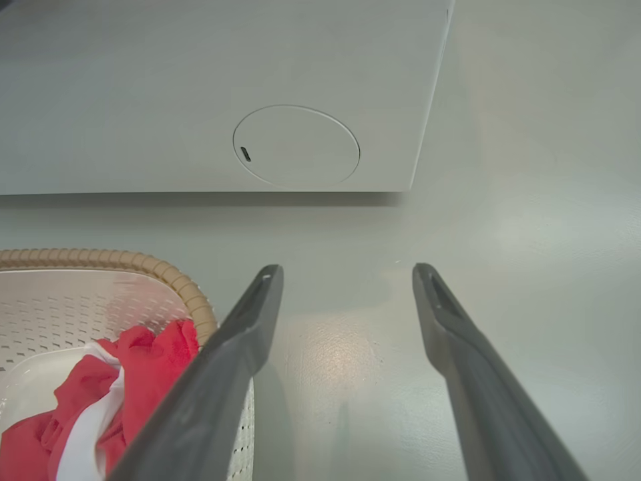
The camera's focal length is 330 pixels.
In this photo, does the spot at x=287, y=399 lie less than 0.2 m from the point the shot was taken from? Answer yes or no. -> no
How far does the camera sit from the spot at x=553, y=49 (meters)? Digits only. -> 0.523
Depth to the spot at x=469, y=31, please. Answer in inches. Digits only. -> 22.5
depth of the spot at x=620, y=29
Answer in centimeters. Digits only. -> 53.2
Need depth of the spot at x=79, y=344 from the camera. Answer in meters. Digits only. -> 0.303
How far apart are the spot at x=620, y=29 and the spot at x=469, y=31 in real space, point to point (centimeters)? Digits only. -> 27.4
